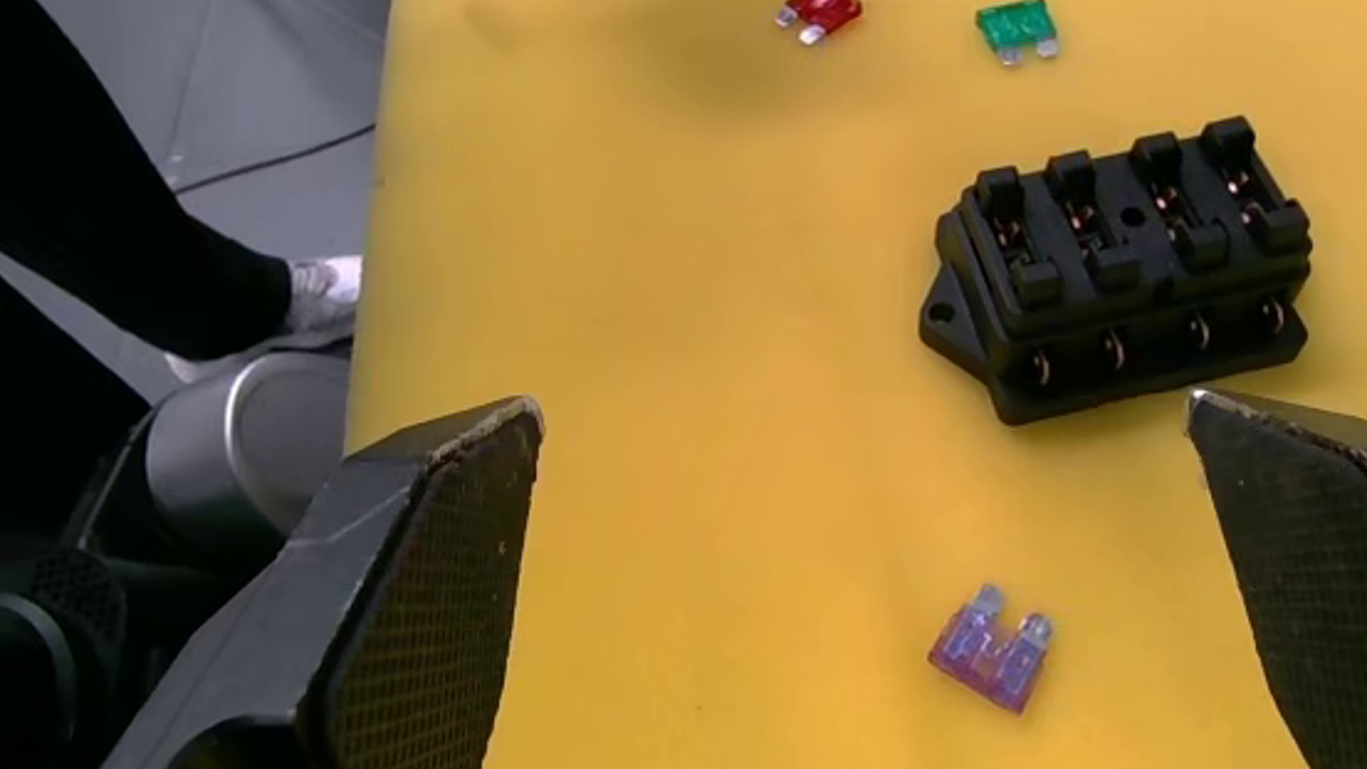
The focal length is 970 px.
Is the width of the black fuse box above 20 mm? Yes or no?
yes
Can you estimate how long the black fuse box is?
75 mm
